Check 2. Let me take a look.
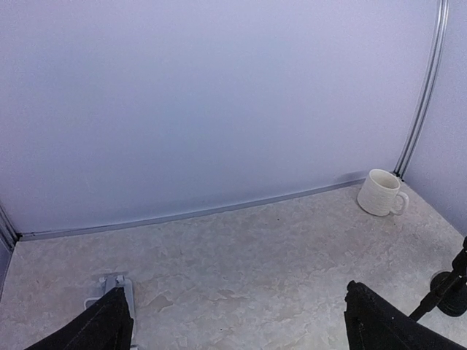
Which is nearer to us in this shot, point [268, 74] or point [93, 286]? point [93, 286]
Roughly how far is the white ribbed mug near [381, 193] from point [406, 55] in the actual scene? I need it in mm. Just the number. 397
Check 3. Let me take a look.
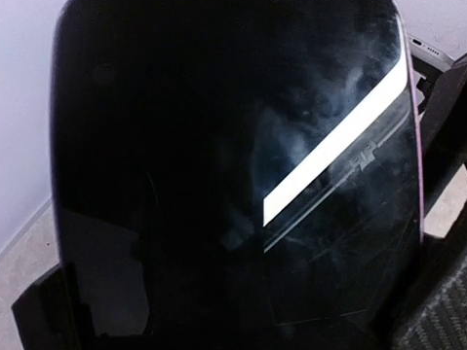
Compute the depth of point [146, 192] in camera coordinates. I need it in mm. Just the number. 63
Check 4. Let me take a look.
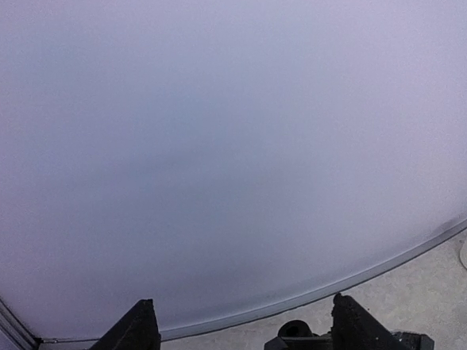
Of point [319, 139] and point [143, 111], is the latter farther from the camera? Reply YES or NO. NO
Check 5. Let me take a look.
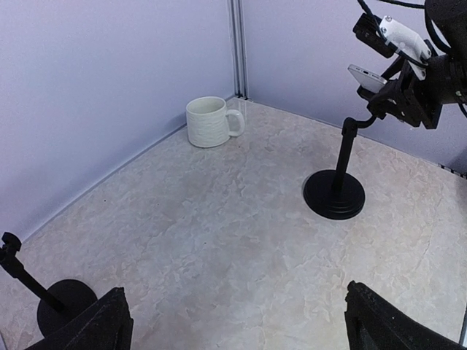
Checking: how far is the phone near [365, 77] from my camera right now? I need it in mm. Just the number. 298
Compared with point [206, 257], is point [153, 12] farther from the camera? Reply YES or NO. YES
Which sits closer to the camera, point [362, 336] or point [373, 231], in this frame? point [362, 336]
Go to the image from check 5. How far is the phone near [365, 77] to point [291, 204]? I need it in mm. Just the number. 238
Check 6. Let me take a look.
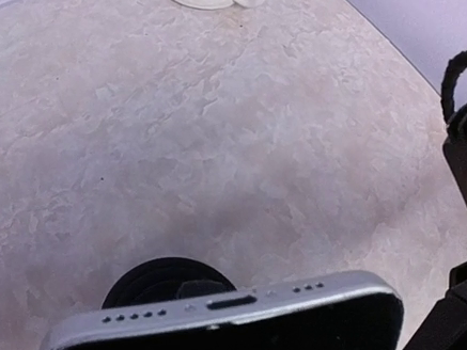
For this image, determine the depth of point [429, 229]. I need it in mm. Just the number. 356
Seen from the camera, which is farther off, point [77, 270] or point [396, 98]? point [396, 98]
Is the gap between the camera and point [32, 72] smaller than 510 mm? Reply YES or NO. YES
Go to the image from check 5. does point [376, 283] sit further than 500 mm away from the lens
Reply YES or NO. NO
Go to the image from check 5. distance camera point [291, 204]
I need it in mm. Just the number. 432
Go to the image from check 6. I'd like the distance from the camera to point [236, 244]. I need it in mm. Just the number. 304
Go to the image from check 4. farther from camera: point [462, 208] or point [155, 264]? point [462, 208]
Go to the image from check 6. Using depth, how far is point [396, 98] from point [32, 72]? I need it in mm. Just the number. 420
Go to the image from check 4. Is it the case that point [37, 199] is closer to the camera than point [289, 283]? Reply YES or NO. YES
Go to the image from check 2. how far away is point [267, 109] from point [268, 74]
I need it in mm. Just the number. 73
